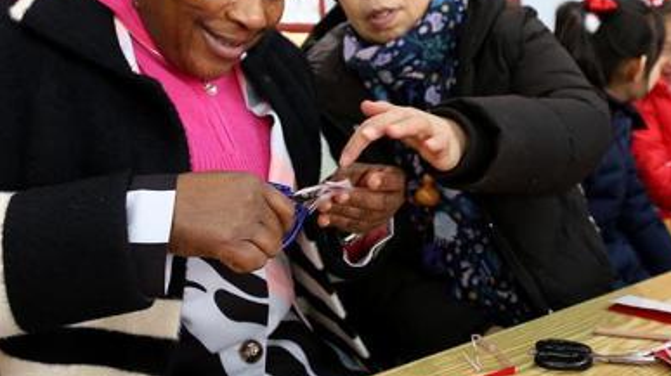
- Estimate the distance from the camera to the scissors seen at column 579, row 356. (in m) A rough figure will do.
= 1.08
